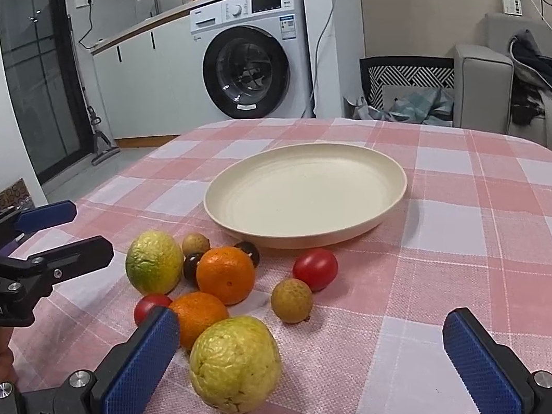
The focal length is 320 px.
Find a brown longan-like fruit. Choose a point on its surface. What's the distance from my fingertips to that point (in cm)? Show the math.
Where the fingertips would meet: pixel (314, 311), depth ≈ 12.9 cm
Brown longan-like fruit: pixel (292, 300), depth ≈ 18.7 cm
Forward = object depth - fingertip depth = 18.7 - 12.9 = 5.8 cm
Right of the fingertips ≈ -1.3 cm
Down from the fingertips ≈ 1.0 cm
Distance = sqrt(forward^2 + right^2 + down^2) = sqrt(5.8^2 + (-1.3)^2 + 1.0^2) = 6.0 cm
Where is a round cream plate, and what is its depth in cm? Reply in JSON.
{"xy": [304, 196], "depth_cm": 32.5}
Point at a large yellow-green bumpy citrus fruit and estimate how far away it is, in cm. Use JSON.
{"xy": [236, 365], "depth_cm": 12.8}
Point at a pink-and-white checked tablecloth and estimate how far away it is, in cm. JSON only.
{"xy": [477, 278], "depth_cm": 21.0}
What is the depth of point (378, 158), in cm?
34.2
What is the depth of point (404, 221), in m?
0.278
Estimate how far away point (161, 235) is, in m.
0.223
